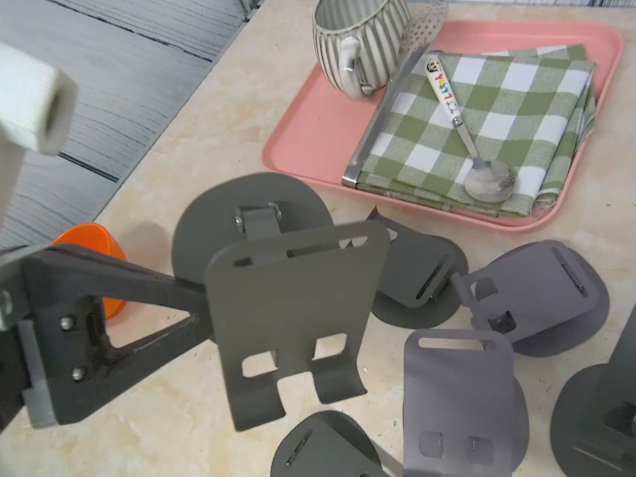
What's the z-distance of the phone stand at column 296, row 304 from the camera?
~167 millimeters.

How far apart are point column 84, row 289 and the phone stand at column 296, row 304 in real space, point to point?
~82 millimeters.

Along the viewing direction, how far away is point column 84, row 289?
~158 millimeters.

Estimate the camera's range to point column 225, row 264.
~148 millimeters.

